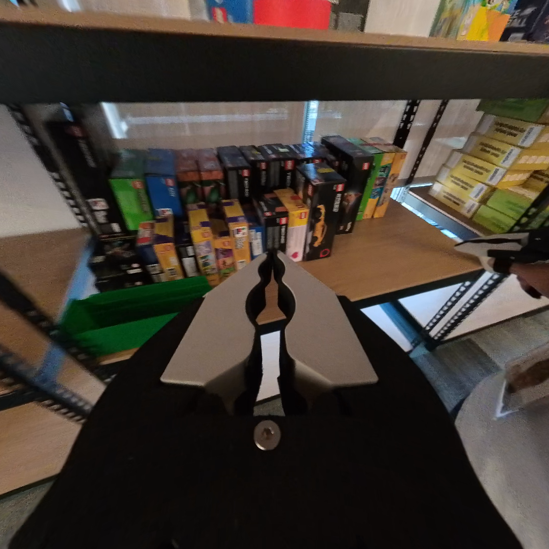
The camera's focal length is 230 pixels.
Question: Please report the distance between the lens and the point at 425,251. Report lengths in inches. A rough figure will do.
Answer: roughly 33 inches

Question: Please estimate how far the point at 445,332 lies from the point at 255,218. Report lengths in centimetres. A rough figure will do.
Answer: roughly 114 centimetres

